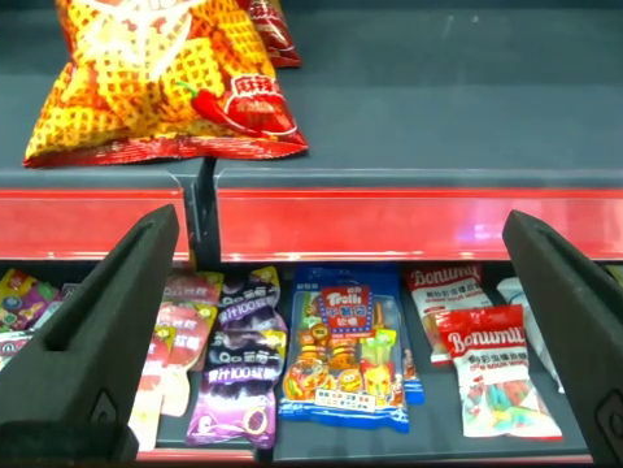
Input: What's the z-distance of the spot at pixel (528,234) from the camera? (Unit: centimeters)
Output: 11 cm.
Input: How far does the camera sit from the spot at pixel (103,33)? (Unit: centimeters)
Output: 18 cm.
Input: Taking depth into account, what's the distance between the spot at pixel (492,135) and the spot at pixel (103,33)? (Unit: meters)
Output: 0.19 m.
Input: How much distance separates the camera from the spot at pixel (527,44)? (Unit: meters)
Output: 0.32 m.
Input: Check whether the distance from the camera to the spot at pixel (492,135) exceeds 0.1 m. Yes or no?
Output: Yes.
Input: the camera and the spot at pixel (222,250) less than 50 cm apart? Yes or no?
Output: Yes.
